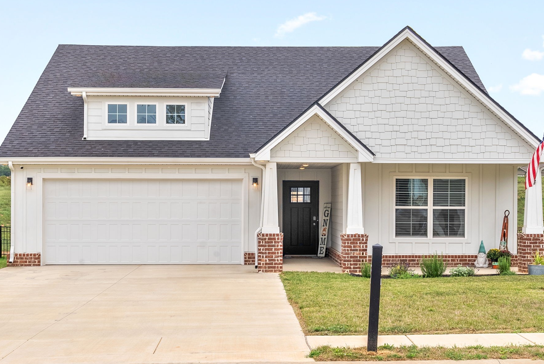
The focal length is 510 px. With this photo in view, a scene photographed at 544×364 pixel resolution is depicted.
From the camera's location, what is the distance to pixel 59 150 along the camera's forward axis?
14336mm

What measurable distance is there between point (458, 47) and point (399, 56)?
6.87m

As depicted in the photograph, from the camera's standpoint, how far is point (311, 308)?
832 cm

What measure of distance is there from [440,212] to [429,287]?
4.18 metres

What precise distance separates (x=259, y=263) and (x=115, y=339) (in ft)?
21.5

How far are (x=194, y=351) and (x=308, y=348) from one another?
1.40 metres

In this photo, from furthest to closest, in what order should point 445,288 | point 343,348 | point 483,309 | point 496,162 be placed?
1. point 496,162
2. point 445,288
3. point 483,309
4. point 343,348

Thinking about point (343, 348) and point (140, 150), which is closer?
point (343, 348)

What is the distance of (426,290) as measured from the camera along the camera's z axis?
9.82 meters

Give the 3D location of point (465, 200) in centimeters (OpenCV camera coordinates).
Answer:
(529, 52, 1399)

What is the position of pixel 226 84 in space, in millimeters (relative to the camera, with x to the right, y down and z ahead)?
(-1562, -3308, 17290)

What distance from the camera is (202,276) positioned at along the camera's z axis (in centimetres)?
1249

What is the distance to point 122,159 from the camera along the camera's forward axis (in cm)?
1426

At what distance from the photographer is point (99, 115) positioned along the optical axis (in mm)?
15040

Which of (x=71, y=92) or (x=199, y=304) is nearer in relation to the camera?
(x=199, y=304)

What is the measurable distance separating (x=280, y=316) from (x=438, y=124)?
750 cm

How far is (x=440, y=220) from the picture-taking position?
1397 centimetres

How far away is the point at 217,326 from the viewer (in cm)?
748

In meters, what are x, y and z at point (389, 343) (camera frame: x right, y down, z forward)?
(1.46, 2.02, 6.35)

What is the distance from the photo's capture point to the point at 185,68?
17.5m

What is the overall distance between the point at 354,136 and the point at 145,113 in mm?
6467

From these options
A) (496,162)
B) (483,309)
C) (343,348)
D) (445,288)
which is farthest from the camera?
(496,162)

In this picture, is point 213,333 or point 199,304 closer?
point 213,333
